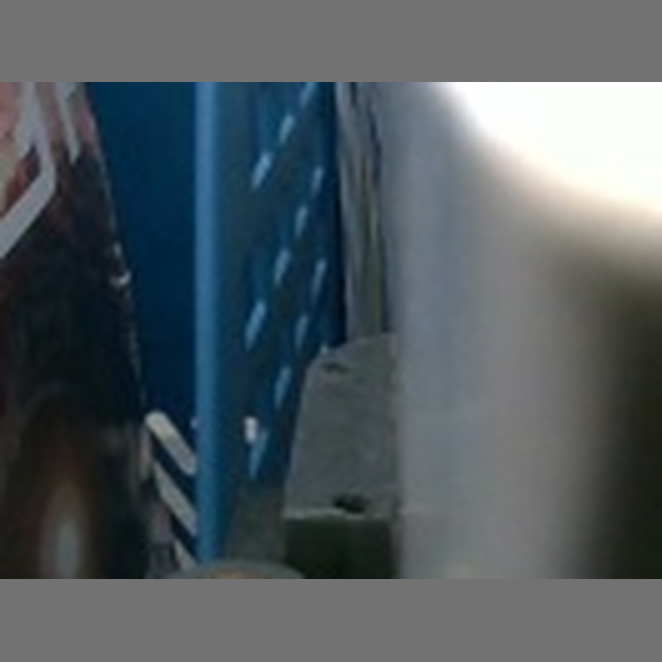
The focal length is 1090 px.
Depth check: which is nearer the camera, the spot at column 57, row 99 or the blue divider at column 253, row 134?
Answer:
blue divider at column 253, row 134
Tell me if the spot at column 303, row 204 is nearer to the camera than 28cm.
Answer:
Yes.
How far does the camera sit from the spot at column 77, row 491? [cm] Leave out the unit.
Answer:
18.1
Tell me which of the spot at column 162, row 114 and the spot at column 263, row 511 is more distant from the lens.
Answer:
spot at column 162, row 114
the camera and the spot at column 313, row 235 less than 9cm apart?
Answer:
No.
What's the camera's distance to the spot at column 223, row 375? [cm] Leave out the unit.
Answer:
12.1
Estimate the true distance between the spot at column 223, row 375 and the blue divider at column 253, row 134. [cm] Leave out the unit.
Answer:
3.0
